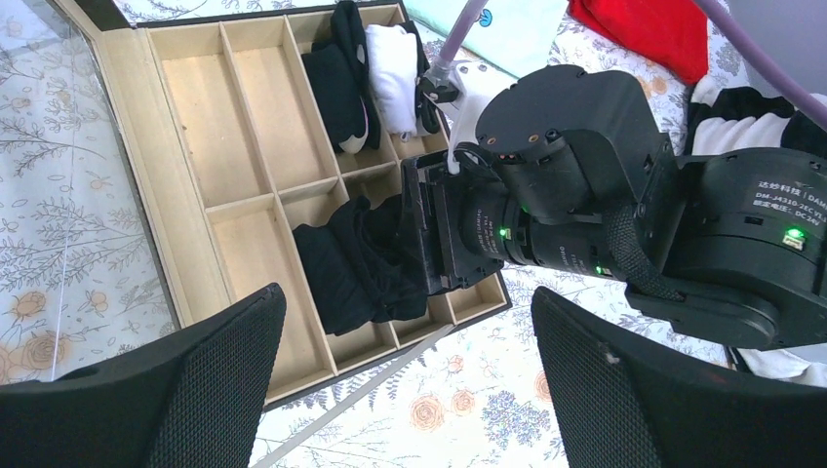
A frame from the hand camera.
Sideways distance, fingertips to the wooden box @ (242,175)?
16.0cm to the left.
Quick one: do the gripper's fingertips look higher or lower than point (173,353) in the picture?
Higher.
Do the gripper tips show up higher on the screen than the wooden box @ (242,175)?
No.
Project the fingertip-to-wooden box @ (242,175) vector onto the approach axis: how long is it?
About 21.3cm.
